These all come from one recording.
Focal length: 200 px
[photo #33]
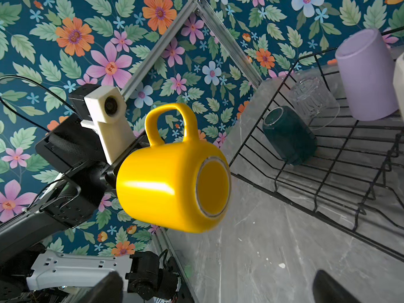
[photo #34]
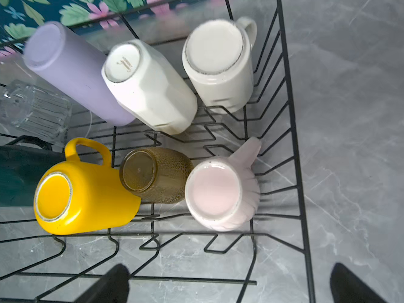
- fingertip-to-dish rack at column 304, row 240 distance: 10 centimetres
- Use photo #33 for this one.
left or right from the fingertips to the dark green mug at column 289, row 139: right
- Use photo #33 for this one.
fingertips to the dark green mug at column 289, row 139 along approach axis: 32 centimetres
